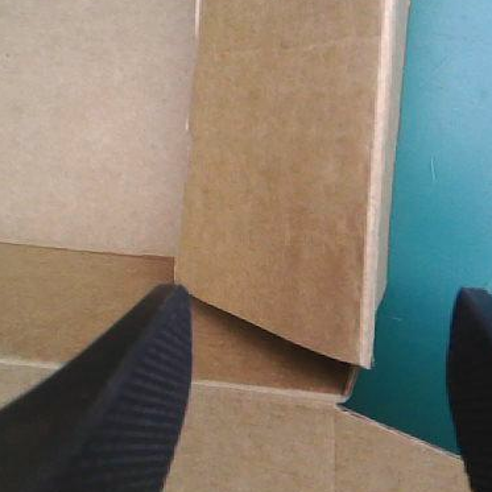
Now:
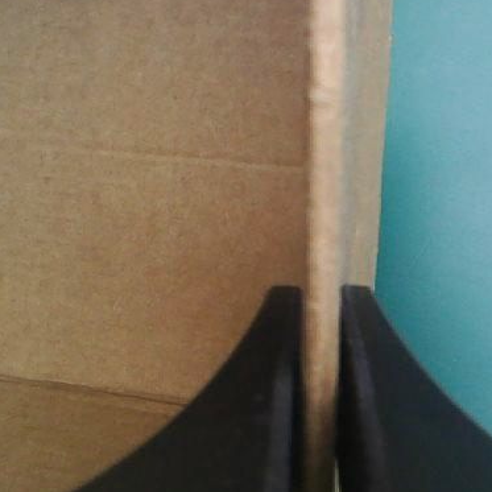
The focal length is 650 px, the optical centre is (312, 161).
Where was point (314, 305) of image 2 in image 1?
moved
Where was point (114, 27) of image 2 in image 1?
out of view
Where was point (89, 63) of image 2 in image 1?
out of view
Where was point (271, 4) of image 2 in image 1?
out of view
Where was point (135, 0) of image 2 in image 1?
out of view
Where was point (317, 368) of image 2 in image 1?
moved
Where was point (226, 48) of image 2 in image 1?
out of view
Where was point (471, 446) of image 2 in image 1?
on the gripper
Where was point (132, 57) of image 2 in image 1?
out of view
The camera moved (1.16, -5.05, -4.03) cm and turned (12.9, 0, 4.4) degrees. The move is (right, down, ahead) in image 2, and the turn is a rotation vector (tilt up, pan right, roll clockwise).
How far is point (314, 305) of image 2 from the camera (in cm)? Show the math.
In image 1: it moved, so can't triangulate
Depth by eye ≈ 9.1 cm
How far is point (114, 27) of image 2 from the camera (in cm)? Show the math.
In image 1: out of view, so can't triangulate
Depth by eye ≈ 17.6 cm
